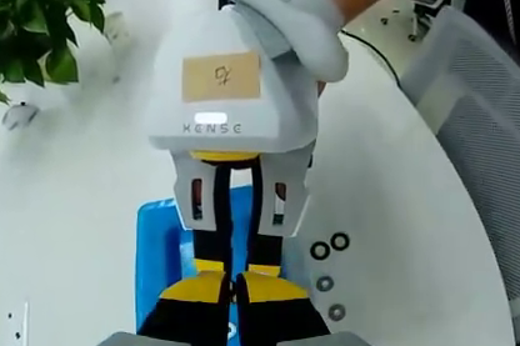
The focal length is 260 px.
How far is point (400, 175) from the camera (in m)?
0.259
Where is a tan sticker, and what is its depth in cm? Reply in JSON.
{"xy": [221, 76], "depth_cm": 8.1}
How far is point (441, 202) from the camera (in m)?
0.225
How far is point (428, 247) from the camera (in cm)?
20.2
